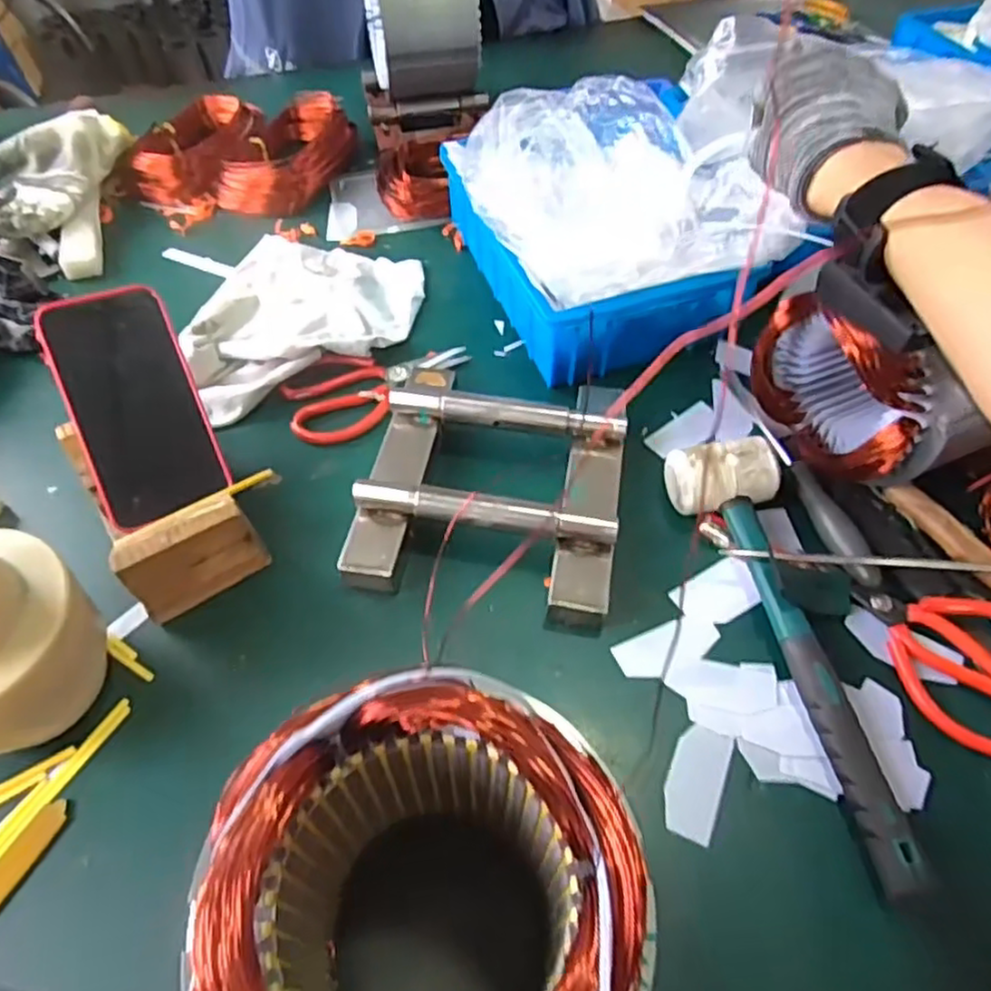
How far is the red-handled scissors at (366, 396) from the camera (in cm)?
58.0
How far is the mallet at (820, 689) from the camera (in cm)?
42.2
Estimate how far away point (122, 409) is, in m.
0.467
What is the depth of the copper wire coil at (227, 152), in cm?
78.0
